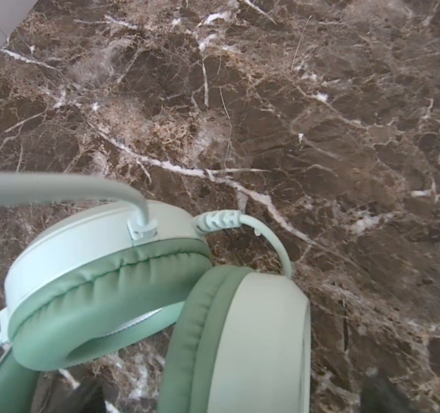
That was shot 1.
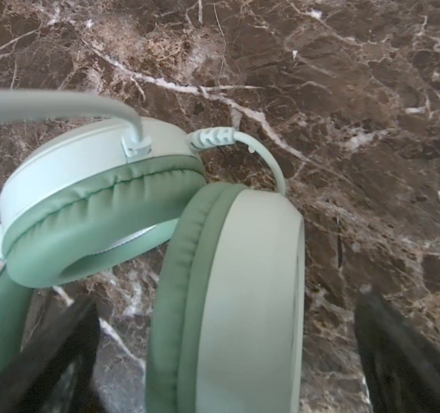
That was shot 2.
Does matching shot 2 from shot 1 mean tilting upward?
no
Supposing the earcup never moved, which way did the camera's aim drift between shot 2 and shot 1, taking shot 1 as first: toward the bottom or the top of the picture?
the bottom
